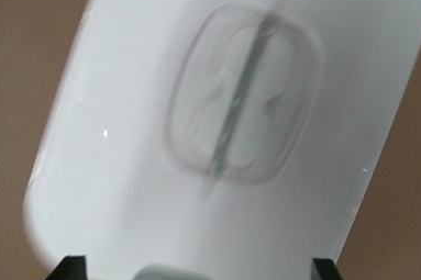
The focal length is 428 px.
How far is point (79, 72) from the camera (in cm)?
27.9
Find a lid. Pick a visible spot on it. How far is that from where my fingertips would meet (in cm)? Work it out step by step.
Where the fingertips would meet: at (199, 272), depth ≈ 16.4 cm
Lid: at (134, 118), depth ≈ 29.3 cm
Ahead = object depth - fingertip depth = 29.3 - 16.4 = 12.9 cm
Right of the fingertips ≈ -5.3 cm
Down from the fingertips ≈ -5.7 cm
Straight-line distance = √(ahead² + right² + down²) = √(12.9² + (-5.3)² + (-5.7)²) = 15.1 cm
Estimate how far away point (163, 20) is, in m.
0.29
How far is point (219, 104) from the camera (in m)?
0.31
